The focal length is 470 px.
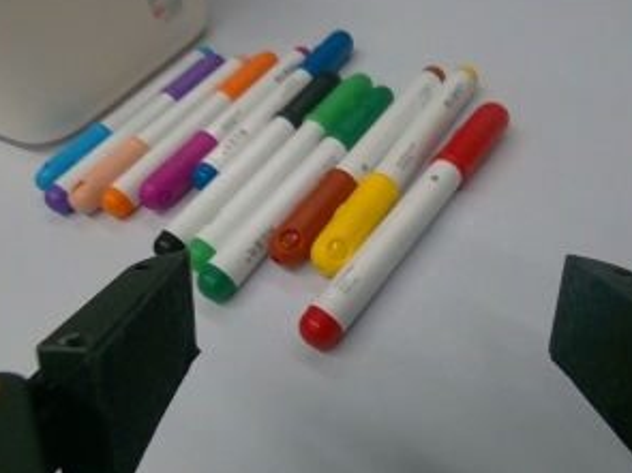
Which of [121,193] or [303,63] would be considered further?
[303,63]

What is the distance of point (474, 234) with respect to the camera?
0.595 ft

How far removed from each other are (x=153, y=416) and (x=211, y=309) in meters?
0.106

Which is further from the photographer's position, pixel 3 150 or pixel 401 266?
pixel 3 150

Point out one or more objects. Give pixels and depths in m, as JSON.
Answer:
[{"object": "red marker", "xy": [405, 221], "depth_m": 0.177}, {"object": "markers", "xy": [303, 163], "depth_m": 0.209}]

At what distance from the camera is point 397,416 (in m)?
0.143

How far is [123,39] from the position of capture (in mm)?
285

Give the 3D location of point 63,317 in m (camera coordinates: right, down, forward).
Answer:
(-0.107, 0.034, 0.198)

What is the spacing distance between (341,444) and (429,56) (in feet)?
0.721

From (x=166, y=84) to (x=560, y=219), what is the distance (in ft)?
0.752

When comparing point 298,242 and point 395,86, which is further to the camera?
point 395,86

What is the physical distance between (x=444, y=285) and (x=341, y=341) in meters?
0.043

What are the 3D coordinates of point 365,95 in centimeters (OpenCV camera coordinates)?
(2.5, -7.2, 23.7)

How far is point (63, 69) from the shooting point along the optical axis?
26.4cm

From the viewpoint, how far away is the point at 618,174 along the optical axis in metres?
0.186

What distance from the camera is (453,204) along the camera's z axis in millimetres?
194

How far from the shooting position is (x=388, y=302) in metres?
0.170

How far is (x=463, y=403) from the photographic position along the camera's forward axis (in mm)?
141
